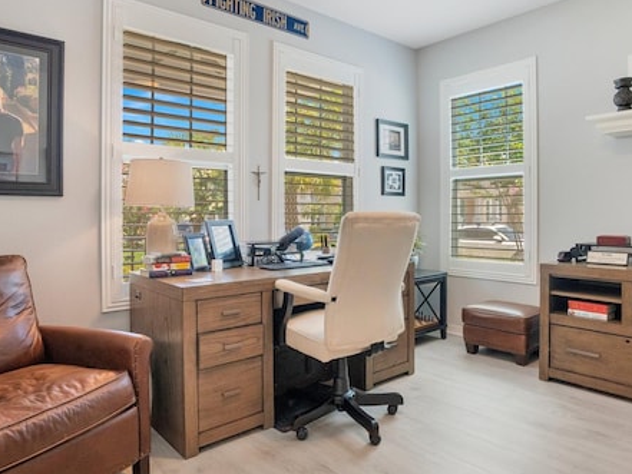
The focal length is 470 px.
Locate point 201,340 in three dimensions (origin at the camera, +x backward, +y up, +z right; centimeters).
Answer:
(-220, -47, -52)

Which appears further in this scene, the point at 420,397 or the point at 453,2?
the point at 453,2

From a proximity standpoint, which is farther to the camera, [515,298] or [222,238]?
[515,298]

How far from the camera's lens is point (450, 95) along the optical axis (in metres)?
4.21

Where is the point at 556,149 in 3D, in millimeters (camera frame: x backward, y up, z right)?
(-3522, 673, 1856)

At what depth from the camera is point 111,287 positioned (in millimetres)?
2691

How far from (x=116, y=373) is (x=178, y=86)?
177 cm

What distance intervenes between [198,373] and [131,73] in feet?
5.71

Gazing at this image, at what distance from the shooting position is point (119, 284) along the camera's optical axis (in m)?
2.72

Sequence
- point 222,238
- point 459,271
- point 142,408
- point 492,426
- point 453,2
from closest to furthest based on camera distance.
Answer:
point 142,408
point 492,426
point 222,238
point 453,2
point 459,271

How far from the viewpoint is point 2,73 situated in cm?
234

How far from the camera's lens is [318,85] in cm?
369

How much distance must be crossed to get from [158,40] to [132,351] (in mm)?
1870

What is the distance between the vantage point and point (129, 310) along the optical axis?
2.74 meters

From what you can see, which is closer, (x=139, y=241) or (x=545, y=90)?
(x=139, y=241)

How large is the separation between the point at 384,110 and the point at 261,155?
1445mm

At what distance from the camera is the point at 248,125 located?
324 centimetres

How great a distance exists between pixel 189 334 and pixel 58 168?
115 cm

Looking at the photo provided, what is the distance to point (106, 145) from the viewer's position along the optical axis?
2665 mm

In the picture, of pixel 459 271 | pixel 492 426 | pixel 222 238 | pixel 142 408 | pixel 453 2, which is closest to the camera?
pixel 142 408

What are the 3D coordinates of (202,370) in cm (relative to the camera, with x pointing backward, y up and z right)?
(-222, -62, -52)

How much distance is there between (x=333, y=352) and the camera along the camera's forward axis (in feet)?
7.21

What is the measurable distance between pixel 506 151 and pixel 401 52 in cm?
138
